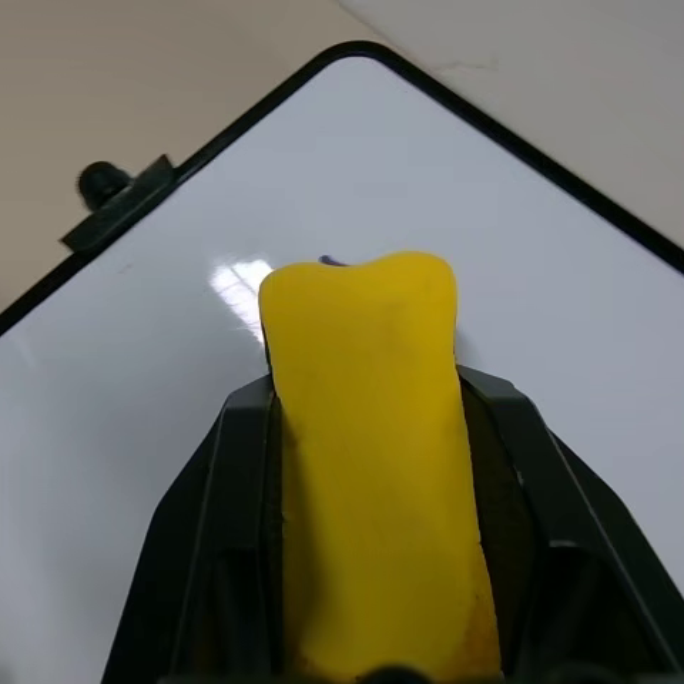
Pretend the robot grabs the glossy white rectangular whiteboard at pixel [10, 495] and brings it to the yellow eraser. Does the gripper carry it left or right in the frame? right
Tell me if the glossy white rectangular whiteboard at pixel [10, 495] is up or down from the small black knob in this photo. down
Moving the glossy white rectangular whiteboard at pixel [10, 495] so it sits at the yellow eraser: farther from the camera, or closer to the camera? closer
Tell me whether the yellow eraser is left or right of the small black knob in the image. right
